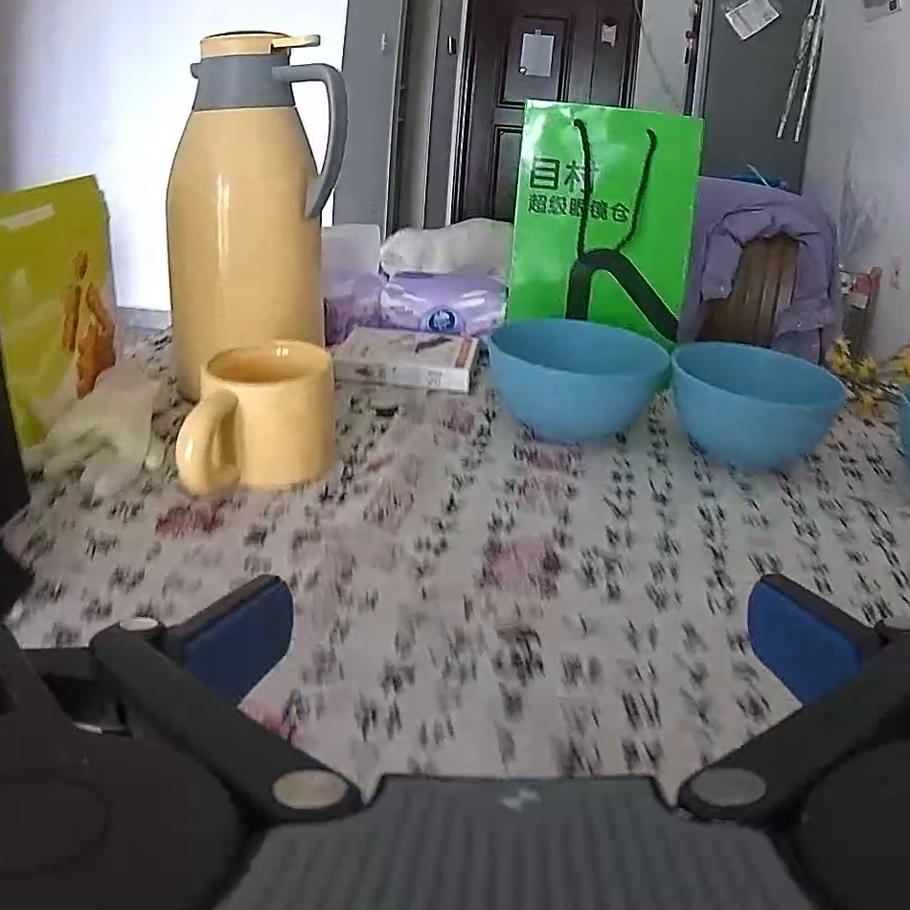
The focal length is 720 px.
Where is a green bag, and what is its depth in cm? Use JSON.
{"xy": [608, 180], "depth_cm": 63.6}
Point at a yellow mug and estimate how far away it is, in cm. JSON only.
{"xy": [262, 421], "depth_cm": 43.3}
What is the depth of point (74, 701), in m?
0.079
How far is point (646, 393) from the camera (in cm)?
53.1
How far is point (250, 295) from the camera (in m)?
0.537
